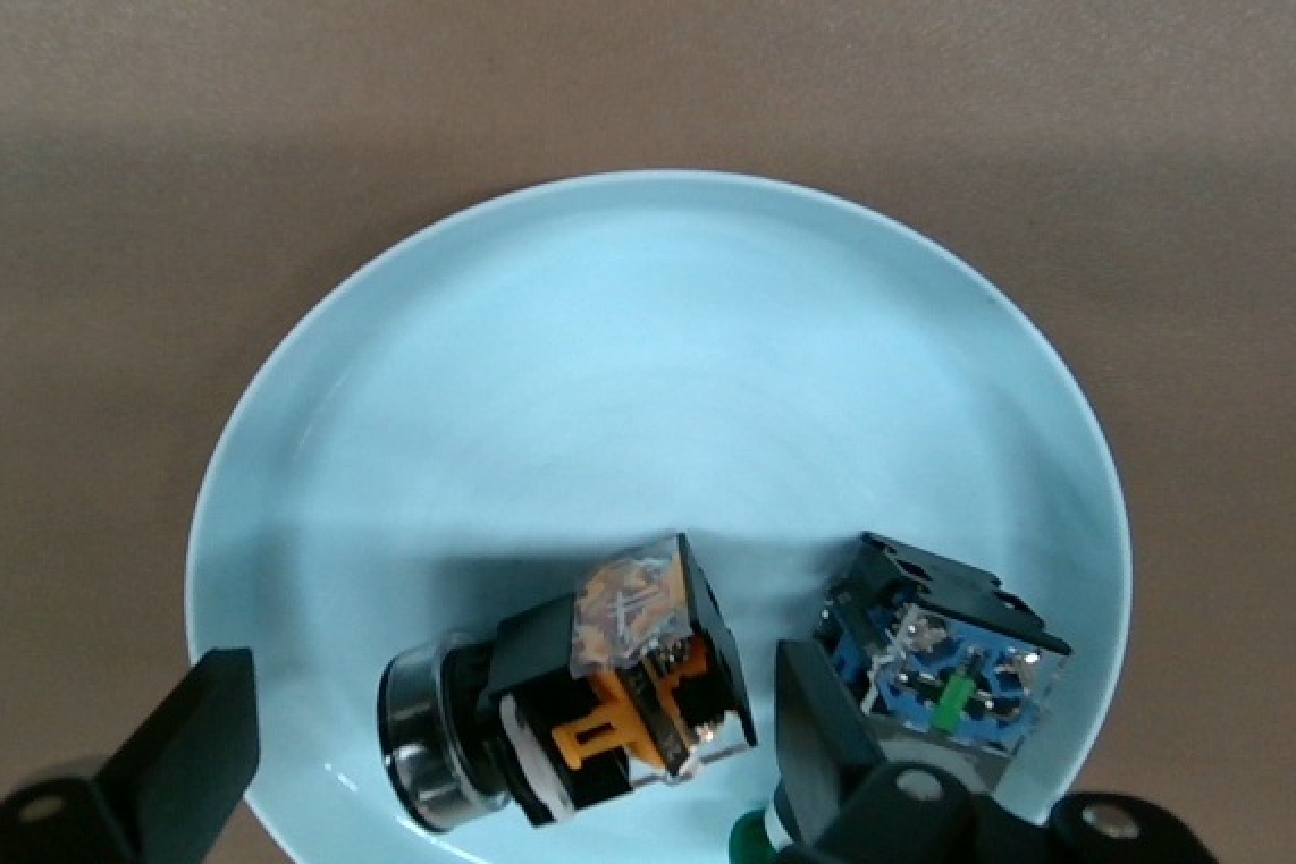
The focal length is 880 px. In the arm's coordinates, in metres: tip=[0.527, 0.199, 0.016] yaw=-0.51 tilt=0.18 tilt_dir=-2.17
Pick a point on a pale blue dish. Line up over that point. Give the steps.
Pale blue dish: pixel (593, 345)
Going straight down, the gripper lands at: (521, 662)
Gap right in the picture ~ 0.015 m
Gap up in the picture ~ 0.054 m
Picture right, in the arm's axes = (cos(yaw), sin(yaw)) = (cos(-0.51), sin(-0.51)) = (0.873, -0.488)
Picture up, in the arm's axes = (-sin(yaw), cos(yaw)) = (0.488, 0.873)
Move = gap right * picture right + gap up * picture up = 0.015 * (0.873, -0.488) + 0.054 * (0.488, 0.873) = (0.039, 0.040) m
New position = tip + move = (0.527, 0.199) + (0.039, 0.040) = (0.566, 0.239) m
Distance to move = sqrt(0.039**2 + 0.040**2) = 0.056 m
Lined up before the move (within 0.02 m)? 0.056 >= 0.02, so no
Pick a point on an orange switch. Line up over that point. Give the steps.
Orange switch: pixel (582, 695)
Going straight down, the gripper lands at: (521, 662)
Gap right in the picture ~ 0.011 m
Gap up in the picture ~ -0.001 m
Picture right, in the arm's axes = (cos(yaw), sin(yaw)) = (cos(-0.51), sin(-0.51)) = (0.873, -0.488)
Picture up, in the arm's axes = (-sin(yaw), cos(yaw)) = (0.488, 0.873)
Move = gap right * picture right + gap up * picture up = 0.011 * (0.873, -0.488) + (-0.001) * (0.488, 0.873) = (0.009, -0.006) m
New position = tip + move = (0.527, 0.199) + (0.009, -0.006) = (0.536, 0.193) m
Distance to move = sqrt(0.009**2 + (-0.006)**2) = 0.011 m
Lined up before the move (within 0.02 m)? 0.011 < 0.02, so yes
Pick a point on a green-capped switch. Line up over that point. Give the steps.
Green-capped switch: pixel (933, 647)
Going straight down, the gripper lands at: (521, 662)
Gap right in the picture ~ 0.077 m
Gap up in the picture ~ 0.002 m
Picture right, in the arm's axes = (cos(yaw), sin(yaw)) = (cos(-0.51), sin(-0.51)) = (0.873, -0.488)
Picture up, in the arm's axes = (-sin(yaw), cos(yaw)) = (0.488, 0.873)
Move = gap right * picture right + gap up * picture up = 0.077 * (0.873, -0.488) + 0.002 * (0.488, 0.873) = (0.068, -0.036) m
New position = tip + move = (0.527, 0.199) + (0.068, -0.036) = (0.595, 0.163) m
Distance to move = sqrt(0.068**2 + (-0.036)**2) = 0.077 m
Lined up before the move (within 0.02 m)? 0.077 >= 0.02, so no
